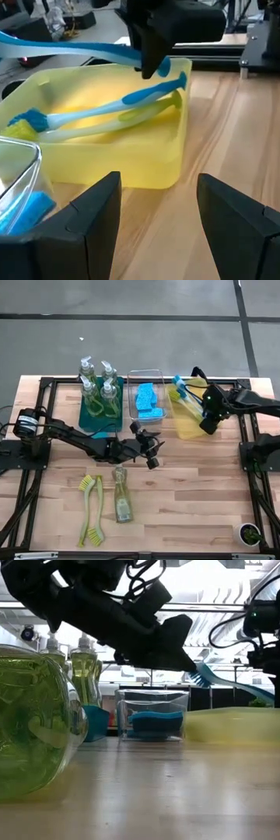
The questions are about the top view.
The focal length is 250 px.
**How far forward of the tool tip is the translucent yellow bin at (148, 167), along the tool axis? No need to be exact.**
0.13 meters

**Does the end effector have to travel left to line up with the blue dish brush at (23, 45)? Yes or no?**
yes

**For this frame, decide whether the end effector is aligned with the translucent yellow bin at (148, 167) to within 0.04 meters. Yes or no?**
no

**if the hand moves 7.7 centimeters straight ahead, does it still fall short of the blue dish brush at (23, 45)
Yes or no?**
yes

